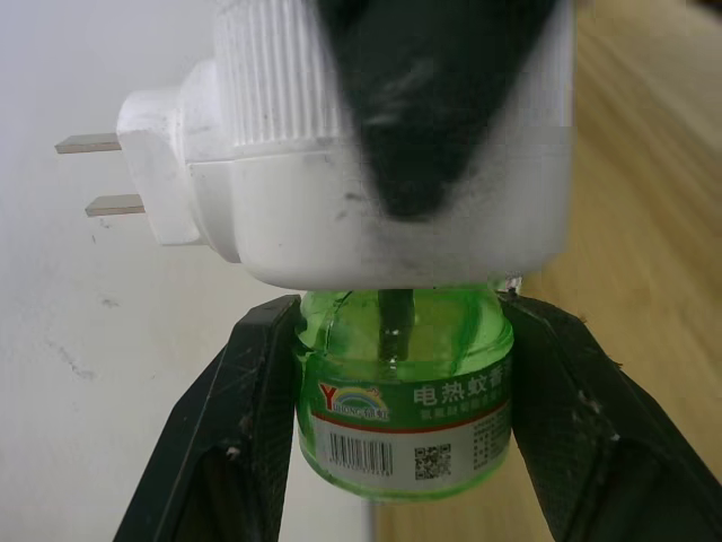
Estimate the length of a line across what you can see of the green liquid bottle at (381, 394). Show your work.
True size: about 3.5 cm
Edges: (300, 396), (508, 392)
Apparent size = sqrt((508 - 300)^2 + (396 - 392)^2) = 208 px
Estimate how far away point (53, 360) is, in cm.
26.0
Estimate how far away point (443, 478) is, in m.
0.072
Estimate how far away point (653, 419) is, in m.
0.059
